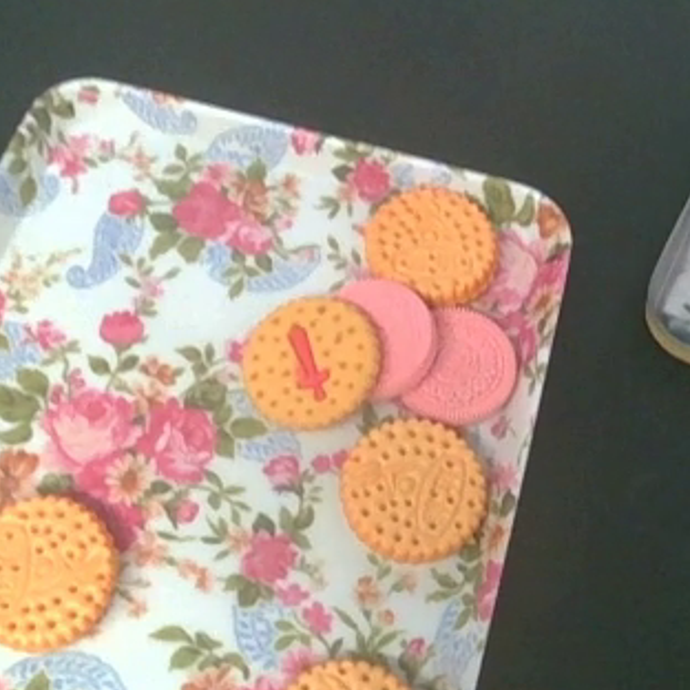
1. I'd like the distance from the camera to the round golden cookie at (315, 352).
About 32.5 cm from the camera.
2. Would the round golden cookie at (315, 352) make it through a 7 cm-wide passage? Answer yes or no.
yes
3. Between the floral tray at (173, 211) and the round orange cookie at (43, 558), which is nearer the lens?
The round orange cookie is closest.
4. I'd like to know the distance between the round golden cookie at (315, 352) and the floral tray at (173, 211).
It comes to 8.7 cm.
